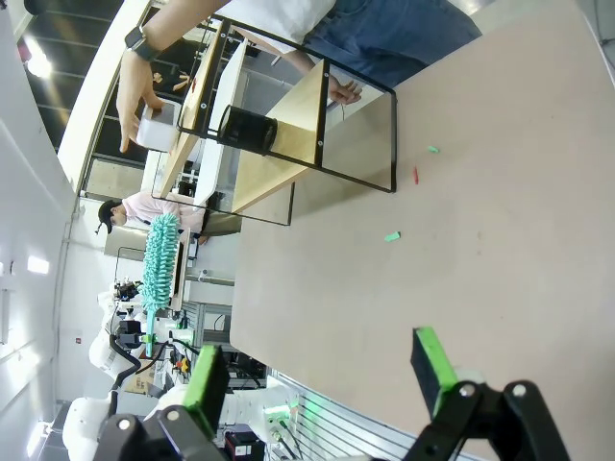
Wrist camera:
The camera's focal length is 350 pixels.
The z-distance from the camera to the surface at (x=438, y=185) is 475 mm.
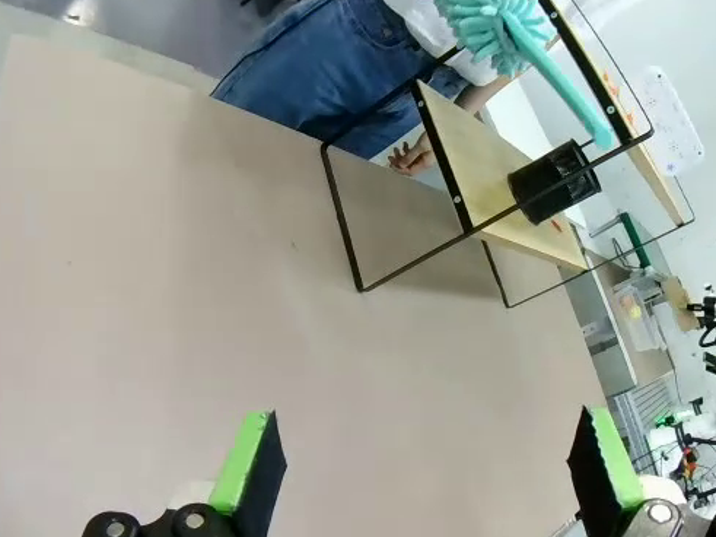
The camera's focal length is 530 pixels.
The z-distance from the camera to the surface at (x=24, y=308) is 322 mm.
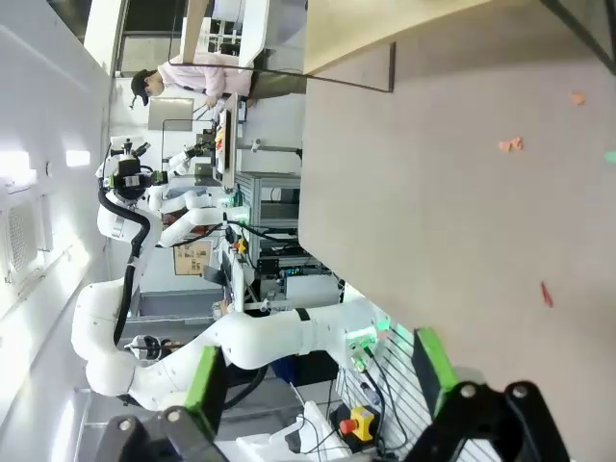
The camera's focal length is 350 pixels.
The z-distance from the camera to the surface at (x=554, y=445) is 75 mm.
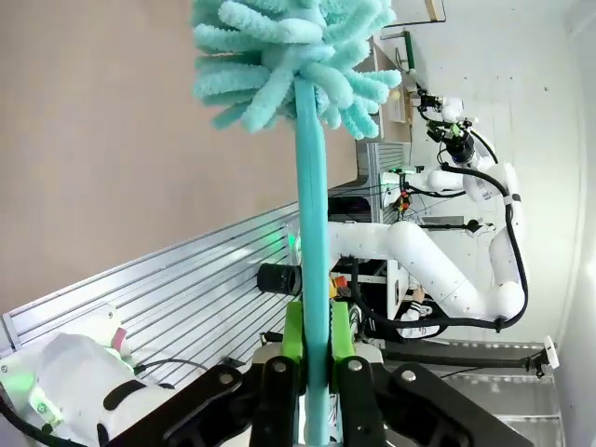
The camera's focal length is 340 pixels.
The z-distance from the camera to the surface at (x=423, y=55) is 3069 mm.
